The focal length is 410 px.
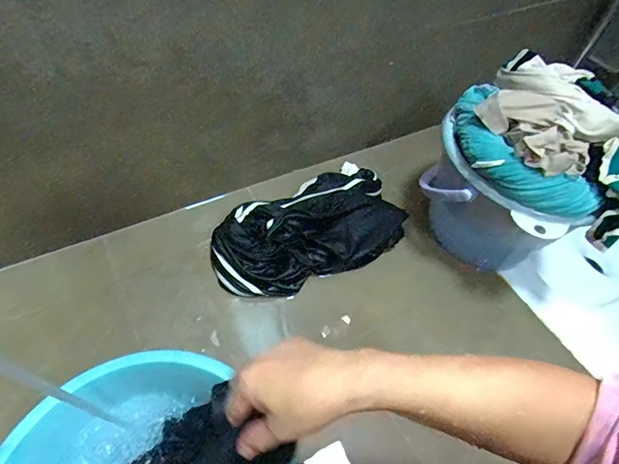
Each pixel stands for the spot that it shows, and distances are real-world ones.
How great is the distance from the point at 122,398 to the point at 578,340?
93.9 cm

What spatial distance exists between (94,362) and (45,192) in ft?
1.10

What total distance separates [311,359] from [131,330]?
1.603ft

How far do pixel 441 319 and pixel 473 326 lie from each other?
57 millimetres

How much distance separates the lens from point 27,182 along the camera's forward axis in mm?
734

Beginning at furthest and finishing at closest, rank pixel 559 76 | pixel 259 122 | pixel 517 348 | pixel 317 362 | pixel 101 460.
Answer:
pixel 259 122 > pixel 517 348 > pixel 559 76 > pixel 101 460 > pixel 317 362

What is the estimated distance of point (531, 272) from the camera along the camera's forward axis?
824 mm

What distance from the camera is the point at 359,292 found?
780mm

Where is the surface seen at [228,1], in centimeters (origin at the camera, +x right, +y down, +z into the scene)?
(-13.6, -38.7, 68.2)

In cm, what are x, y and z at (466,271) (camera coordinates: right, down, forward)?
(30.1, 7.5, 77.9)

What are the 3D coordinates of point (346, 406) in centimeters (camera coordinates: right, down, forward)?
(2.6, 12.4, 29.0)

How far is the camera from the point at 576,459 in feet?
0.90

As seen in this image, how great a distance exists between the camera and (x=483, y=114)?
599 millimetres

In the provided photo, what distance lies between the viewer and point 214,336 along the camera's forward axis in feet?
2.27

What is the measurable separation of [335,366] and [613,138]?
1.660 ft

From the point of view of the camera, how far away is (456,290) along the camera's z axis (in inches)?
29.72

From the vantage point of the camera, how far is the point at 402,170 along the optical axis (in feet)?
3.08

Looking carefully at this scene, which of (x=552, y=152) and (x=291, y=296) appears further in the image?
(x=291, y=296)

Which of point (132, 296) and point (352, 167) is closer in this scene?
point (132, 296)

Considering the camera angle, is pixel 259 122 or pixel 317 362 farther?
pixel 259 122

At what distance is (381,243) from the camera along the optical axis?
2.576 ft

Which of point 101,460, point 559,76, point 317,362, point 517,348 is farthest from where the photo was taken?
point 517,348

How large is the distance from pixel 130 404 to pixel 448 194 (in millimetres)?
567
